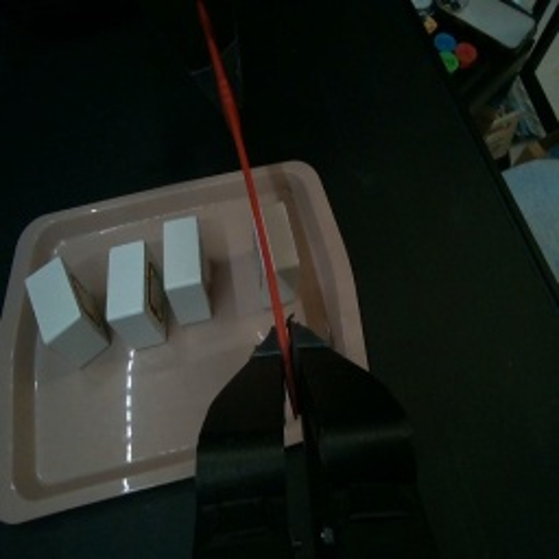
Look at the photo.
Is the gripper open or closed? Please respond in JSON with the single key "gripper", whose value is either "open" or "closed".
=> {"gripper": "closed"}
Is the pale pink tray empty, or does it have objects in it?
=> The pale pink tray has several white blocks in it.
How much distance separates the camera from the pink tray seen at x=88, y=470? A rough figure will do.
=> approx. 22 cm
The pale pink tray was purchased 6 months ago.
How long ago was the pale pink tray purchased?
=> The pale pink tray was purchased 6 months ago.
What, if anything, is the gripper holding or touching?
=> The gripper is holding a long, thin red object between its jaws.
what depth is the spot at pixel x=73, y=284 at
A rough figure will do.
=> approx. 23 cm
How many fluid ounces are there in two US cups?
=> 16 fluid ounces
